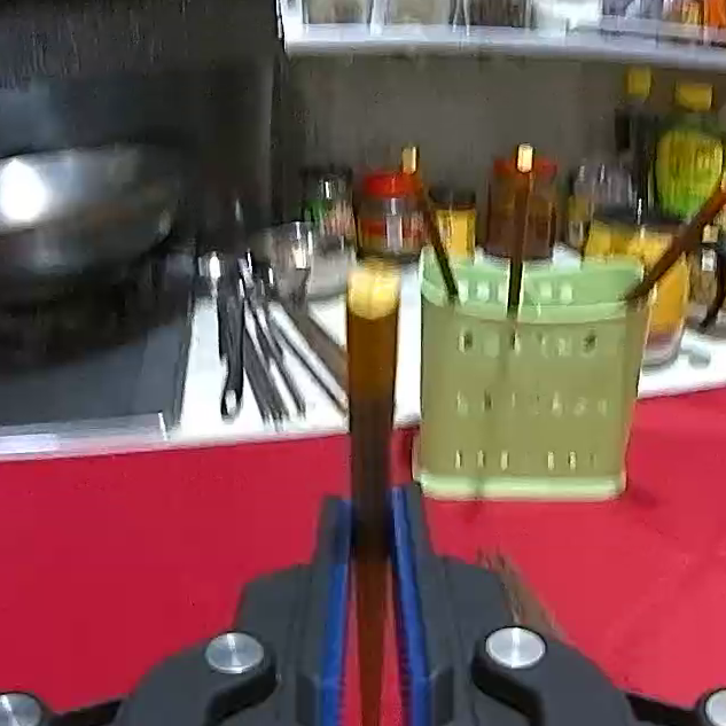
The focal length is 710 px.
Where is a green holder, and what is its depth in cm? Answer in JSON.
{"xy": [527, 404], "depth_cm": 41.5}
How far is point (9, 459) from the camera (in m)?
0.469
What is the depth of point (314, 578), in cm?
9.3
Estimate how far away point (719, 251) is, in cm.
54.7
